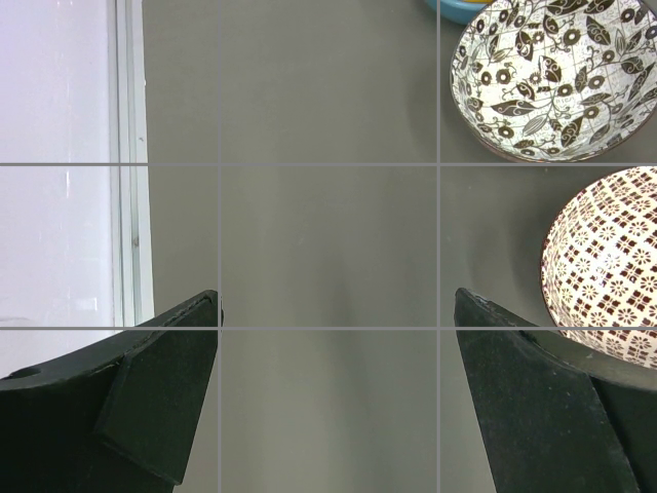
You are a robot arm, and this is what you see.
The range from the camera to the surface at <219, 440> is 31.2cm.
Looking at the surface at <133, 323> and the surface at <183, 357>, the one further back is the surface at <133, 323>.
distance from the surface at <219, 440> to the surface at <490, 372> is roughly 26.6cm
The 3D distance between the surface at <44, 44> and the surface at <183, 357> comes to 43.3cm.
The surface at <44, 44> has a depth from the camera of 38.9cm.
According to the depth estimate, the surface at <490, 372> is 11.3cm from the camera.
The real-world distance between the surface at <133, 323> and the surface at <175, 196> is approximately 13.0cm.
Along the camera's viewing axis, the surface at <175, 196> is 35.5cm out.
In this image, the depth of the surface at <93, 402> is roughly 7.3cm.
